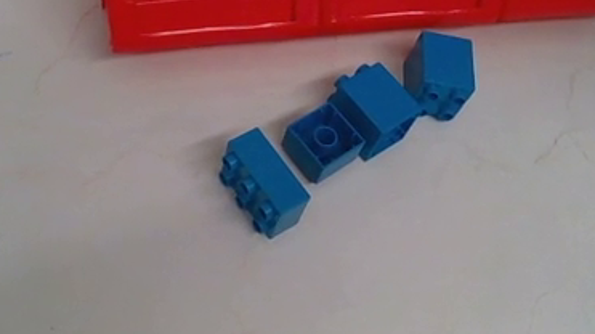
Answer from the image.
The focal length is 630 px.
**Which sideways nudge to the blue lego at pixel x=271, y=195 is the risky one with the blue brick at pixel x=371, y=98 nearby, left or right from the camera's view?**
Right

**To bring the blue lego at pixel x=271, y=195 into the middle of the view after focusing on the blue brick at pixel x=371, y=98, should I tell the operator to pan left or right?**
Left

